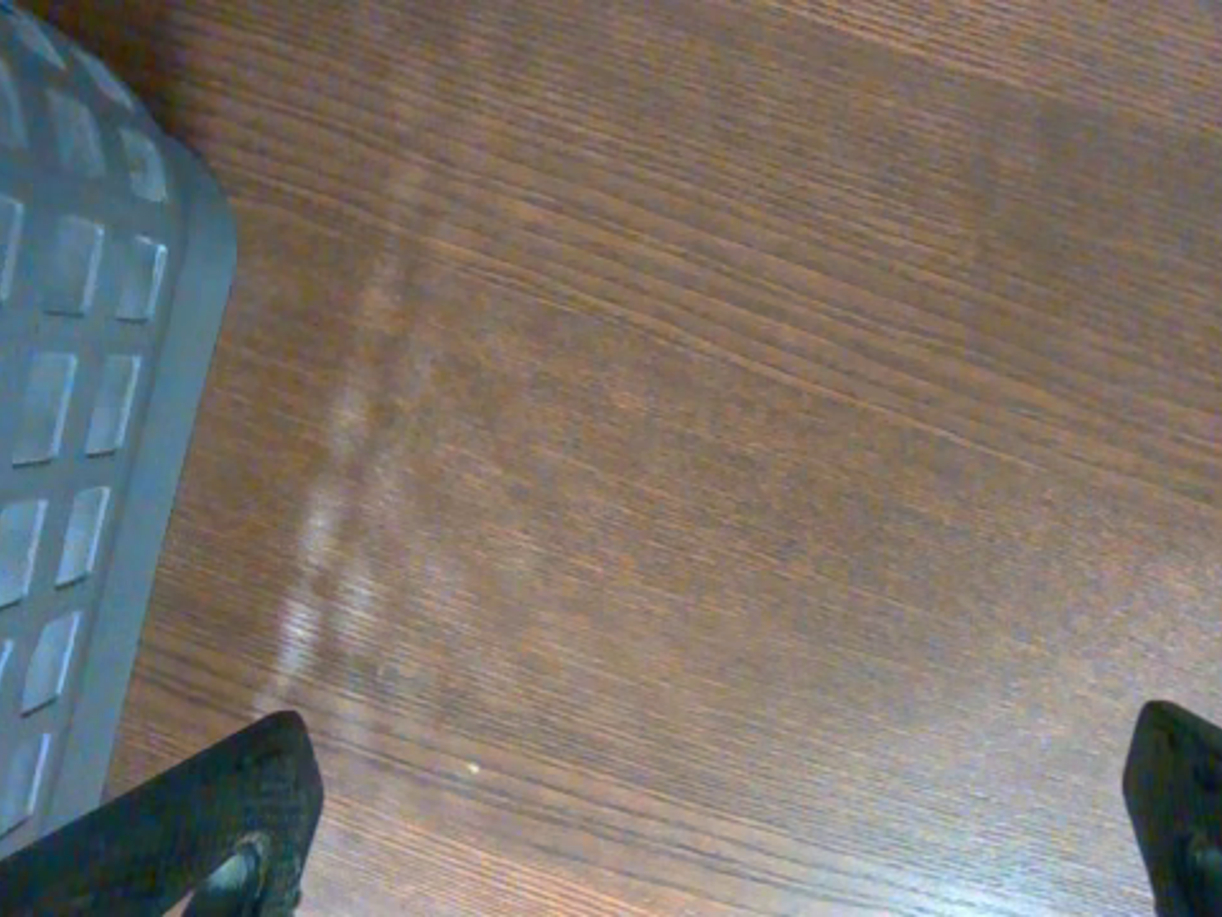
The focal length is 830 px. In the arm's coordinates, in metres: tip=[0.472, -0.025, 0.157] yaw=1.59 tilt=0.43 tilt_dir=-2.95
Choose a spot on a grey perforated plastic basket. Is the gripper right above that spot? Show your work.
Grey perforated plastic basket: pixel (72, 225)
Going straight down, the gripper lands at: (763, 549)
Gap right in the image ≈ -0.153 m
Gap up in the image ≈ 0.082 m
Image right, in the arm's axes = (cos(yaw), sin(yaw)) = (cos(1.59), sin(1.59)) = (-0.019, 1.000)
Image up, in the arm's axes = (-sin(yaw), cos(yaw)) = (-1.000, -0.019)
Move = gap right * image right + gap up * image up = -0.153 * (-0.019, 1.000) + 0.082 * (-1.000, -0.019) = (-0.079, -0.155) m
Target = tip + move = (0.472, -0.025) + (-0.079, -0.155) = (0.393, -0.180) m
Length of the move = sqrt((-0.079)^2 + (-0.155)^2) = 0.174 m
Lined up (within 0.02 m)? 0.174 >= 0.02, so no
